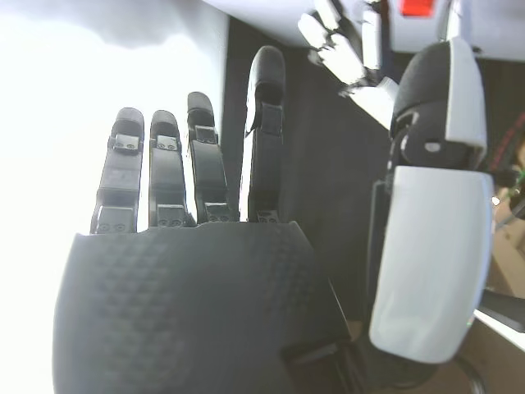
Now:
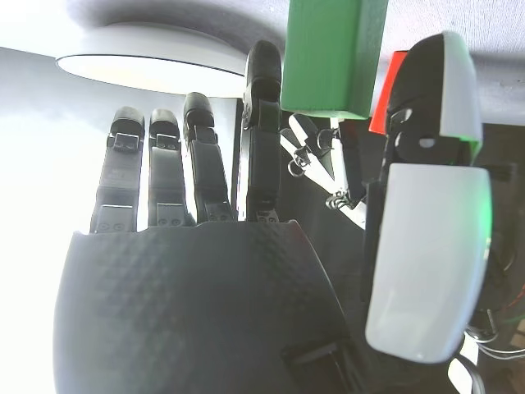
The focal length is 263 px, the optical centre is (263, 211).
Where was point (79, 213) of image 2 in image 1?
[70, 123]
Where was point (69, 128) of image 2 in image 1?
[57, 22]
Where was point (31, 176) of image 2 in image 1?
[17, 73]
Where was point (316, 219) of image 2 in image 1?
[296, 156]
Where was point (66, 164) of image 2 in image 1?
[55, 65]
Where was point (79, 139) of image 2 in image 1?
[68, 37]
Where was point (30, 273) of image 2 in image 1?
[21, 187]
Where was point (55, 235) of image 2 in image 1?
[46, 146]
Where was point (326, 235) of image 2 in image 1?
[306, 171]
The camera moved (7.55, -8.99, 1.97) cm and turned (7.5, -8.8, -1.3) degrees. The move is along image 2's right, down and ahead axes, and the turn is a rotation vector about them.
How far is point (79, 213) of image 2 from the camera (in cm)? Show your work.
Match in image 1: (70, 123)
Lens distortion: too large to triangulate
Estimated depth ≈ 42.3 cm
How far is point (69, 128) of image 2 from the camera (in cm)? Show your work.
Match in image 1: (57, 22)
Lens distortion: too large to triangulate
Estimated depth ≈ 38.4 cm
